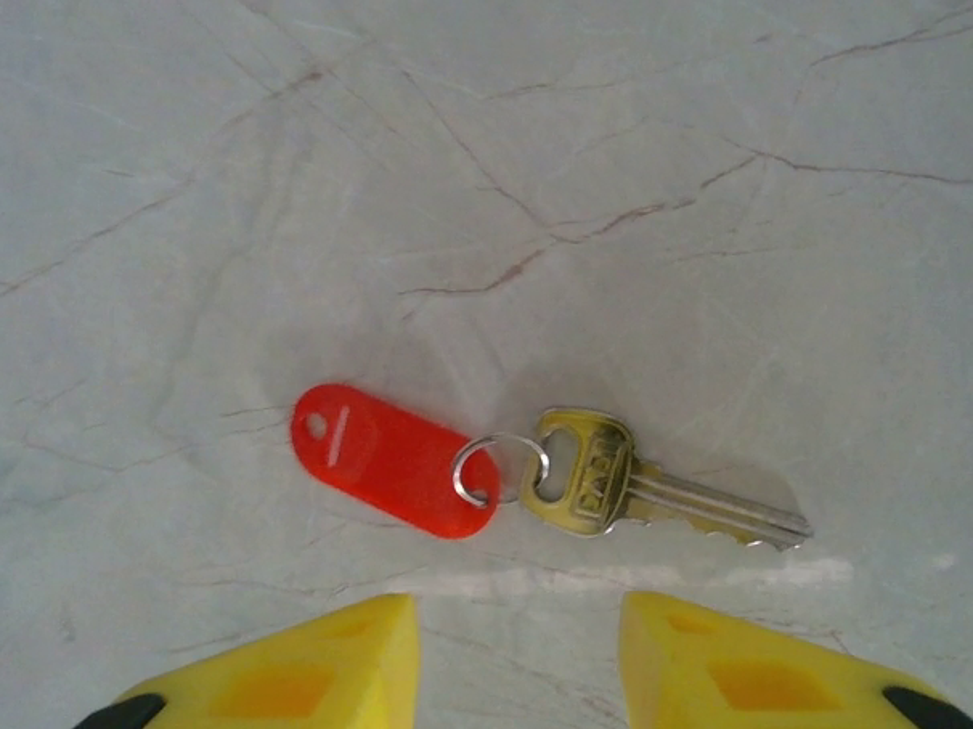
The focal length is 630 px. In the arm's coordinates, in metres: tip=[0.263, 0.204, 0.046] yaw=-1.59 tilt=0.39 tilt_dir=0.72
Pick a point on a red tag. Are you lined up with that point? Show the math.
Red tag: pixel (370, 448)
Where the gripper would land: (559, 538)
Gap right in the picture ≈ -0.039 m
Gap up in the picture ≈ 0.016 m
Picture right, in the arm's axes = (cos(yaw), sin(yaw)) = (cos(-1.59), sin(-1.59)) = (-0.019, -1.000)
Picture up, in the arm's axes = (-sin(yaw), cos(yaw)) = (1.000, -0.019)
Move = gap right × picture right + gap up × picture up = -0.039 × (-0.019, -1.000) + 0.016 × (1.000, -0.019) = (0.017, 0.039) m
New position = tip + move = (0.263, 0.204) + (0.017, 0.039) = (0.280, 0.243) m
Distance to move = √(0.017² + 0.039²) = 0.043 m
Lined up (within 0.02 m)? 0.043 ≥ 0.02, so no
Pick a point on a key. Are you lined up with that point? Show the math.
Key: pixel (615, 485)
Where the gripper would land: (559, 538)
Gap right in the picture ≈ 0.011 m
Gap up in the picture ≈ 0.012 m
Picture right, in the arm's axes = (cos(yaw), sin(yaw)) = (cos(-1.59), sin(-1.59)) = (-0.019, -1.000)
Picture up, in the arm's axes = (-sin(yaw), cos(yaw)) = (1.000, -0.019)
Move = gap right × picture right + gap up × picture up = 0.011 × (-0.019, -1.000) + 0.012 × (1.000, -0.019) = (0.012, -0.011) m
New position = tip + move = (0.263, 0.204) + (0.012, -0.011) = (0.275, 0.193) m
Distance to move = √(0.012² + (-0.011)²) = 0.016 m
Lined up (within 0.02 m)? 0.016 < 0.02, so yes
